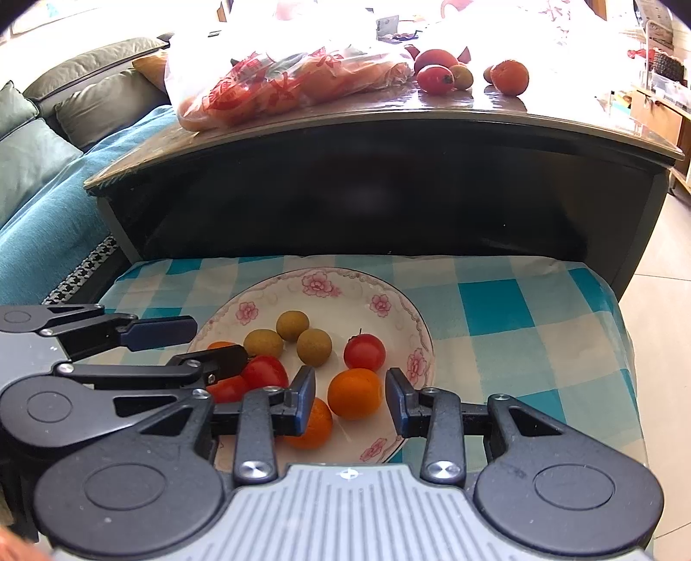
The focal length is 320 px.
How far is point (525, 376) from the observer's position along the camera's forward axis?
19.6 cm

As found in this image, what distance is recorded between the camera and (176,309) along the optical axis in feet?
1.02

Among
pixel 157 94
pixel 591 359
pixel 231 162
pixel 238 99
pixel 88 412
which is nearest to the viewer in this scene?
pixel 88 412

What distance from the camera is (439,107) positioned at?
0.619ft

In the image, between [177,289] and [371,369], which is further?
[177,289]

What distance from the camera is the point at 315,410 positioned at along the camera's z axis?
0.18 meters

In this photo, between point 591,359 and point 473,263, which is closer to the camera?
point 591,359

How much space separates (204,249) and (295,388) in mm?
297

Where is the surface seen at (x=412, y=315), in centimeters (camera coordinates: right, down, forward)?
(4.3, 1.0, 21.5)

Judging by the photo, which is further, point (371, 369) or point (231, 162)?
point (231, 162)

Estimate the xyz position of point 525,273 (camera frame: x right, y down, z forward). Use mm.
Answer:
(160, -24, 259)

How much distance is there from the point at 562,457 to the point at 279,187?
0.28 m

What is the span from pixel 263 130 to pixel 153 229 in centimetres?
22.2

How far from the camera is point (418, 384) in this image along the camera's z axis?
0.18 metres

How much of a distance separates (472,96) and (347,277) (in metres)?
0.18

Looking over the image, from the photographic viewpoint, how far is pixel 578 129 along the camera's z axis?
6.29 inches

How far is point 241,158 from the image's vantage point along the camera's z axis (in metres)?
0.25

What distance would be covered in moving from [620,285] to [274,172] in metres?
0.37

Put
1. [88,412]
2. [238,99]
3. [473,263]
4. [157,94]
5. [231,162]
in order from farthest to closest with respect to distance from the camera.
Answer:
[157,94], [473,263], [231,162], [238,99], [88,412]

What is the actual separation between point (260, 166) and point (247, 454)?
0.25 metres

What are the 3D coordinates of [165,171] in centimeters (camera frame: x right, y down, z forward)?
(-18.2, -12.7, 26.4)

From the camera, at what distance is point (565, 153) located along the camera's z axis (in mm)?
186

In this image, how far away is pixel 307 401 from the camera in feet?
0.38
